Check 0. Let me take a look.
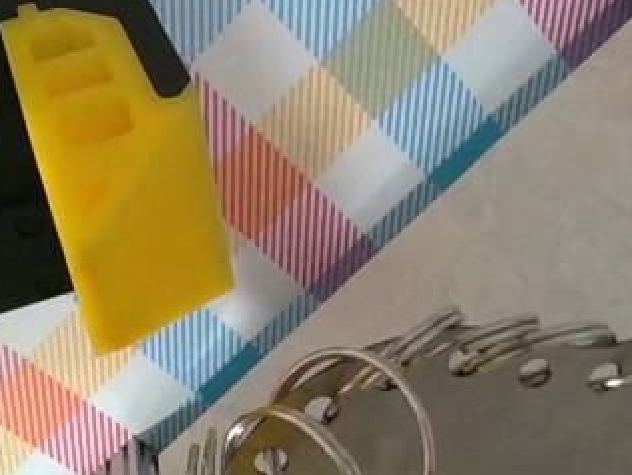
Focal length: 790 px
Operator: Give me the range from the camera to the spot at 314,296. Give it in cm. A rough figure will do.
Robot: About 87 centimeters.
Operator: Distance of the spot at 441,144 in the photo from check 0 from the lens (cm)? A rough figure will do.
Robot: About 84 centimeters.
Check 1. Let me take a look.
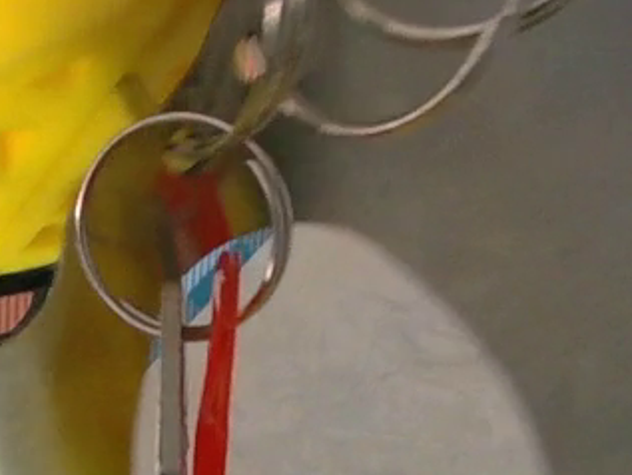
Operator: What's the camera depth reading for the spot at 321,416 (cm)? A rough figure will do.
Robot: About 58 centimeters.
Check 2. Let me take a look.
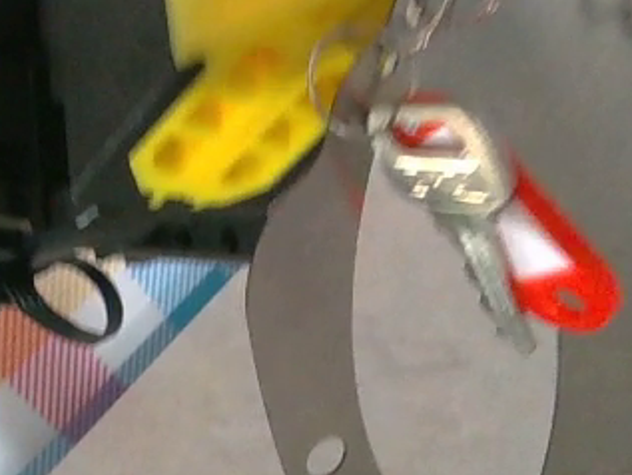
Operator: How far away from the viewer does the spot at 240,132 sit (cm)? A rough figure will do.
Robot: About 15 centimeters.
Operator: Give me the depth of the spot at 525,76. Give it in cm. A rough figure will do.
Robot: About 14 centimeters.
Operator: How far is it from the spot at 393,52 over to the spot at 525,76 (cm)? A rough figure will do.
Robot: About 2 centimeters.
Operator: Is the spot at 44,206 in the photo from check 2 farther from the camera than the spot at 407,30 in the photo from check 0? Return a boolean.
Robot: False
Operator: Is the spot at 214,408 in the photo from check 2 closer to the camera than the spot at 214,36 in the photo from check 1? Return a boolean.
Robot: False
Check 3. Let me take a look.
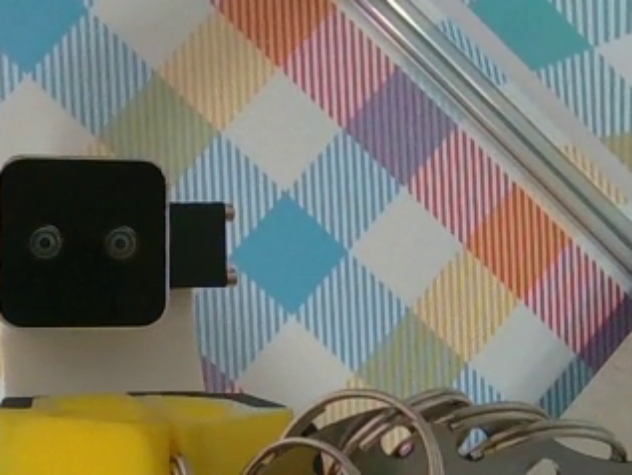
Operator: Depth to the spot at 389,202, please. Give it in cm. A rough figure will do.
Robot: About 82 centimeters.
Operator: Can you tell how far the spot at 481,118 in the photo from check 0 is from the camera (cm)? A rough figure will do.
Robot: About 85 centimeters.
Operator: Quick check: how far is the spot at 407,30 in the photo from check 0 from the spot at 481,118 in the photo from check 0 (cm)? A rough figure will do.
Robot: About 13 centimeters.
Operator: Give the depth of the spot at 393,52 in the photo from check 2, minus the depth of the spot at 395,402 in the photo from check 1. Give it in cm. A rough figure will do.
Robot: -43 centimeters.
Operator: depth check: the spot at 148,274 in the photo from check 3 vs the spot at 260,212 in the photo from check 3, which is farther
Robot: The spot at 260,212 in the photo from check 3.
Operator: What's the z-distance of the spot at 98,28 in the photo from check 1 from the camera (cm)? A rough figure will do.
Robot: About 6 centimeters.
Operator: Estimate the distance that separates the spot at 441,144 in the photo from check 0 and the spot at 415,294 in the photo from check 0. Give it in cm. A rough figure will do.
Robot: About 20 centimeters.
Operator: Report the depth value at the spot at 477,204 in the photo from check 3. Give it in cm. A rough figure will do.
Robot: About 85 centimeters.
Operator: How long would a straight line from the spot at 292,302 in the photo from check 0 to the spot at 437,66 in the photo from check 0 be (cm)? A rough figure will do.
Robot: About 29 centimeters.
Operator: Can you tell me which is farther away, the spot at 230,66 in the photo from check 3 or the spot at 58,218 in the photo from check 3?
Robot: The spot at 230,66 in the photo from check 3.
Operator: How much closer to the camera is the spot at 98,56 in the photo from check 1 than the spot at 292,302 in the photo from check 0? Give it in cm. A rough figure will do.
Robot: 81 centimeters.
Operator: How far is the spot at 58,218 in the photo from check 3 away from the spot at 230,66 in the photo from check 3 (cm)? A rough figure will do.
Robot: About 62 centimeters.
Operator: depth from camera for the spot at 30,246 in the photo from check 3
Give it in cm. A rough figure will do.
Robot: About 18 centimeters.
